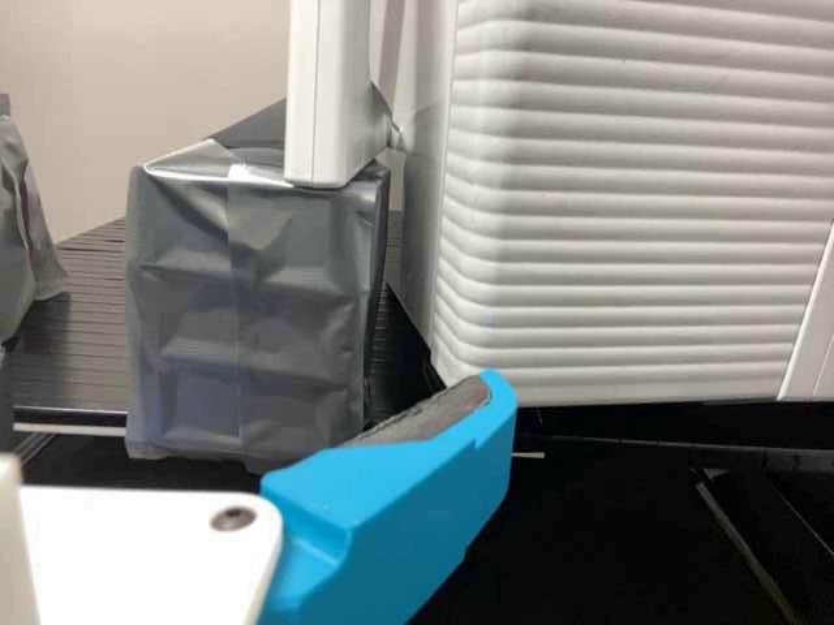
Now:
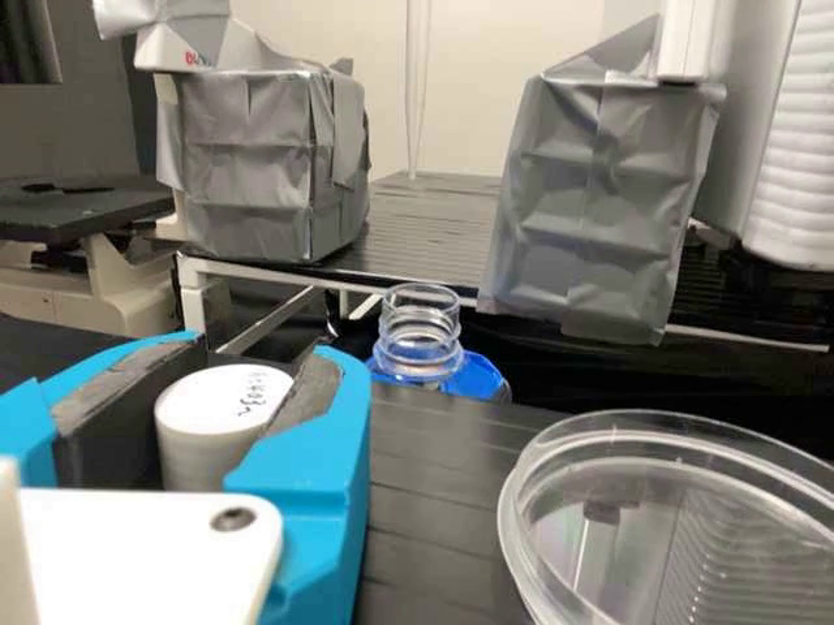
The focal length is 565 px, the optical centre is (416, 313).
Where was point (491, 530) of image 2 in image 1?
out of view
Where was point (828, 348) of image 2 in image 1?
[543, 454]
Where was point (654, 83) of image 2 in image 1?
[290, 185]
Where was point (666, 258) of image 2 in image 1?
[345, 387]
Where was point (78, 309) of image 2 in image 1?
out of view
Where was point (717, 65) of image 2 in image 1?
[409, 138]
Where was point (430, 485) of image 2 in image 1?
out of view
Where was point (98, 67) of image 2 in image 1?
out of view
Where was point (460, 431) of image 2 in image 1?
out of view
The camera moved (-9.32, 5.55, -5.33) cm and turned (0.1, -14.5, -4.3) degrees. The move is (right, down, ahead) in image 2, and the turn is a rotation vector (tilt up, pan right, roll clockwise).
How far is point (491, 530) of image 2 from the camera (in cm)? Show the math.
In image 1: out of view, so can't triangulate
Depth by eye: about 15.1 cm
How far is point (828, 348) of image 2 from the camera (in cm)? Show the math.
In image 1: (543, 454)
Lens distortion: too large to triangulate
Depth by eye: about 29.7 cm
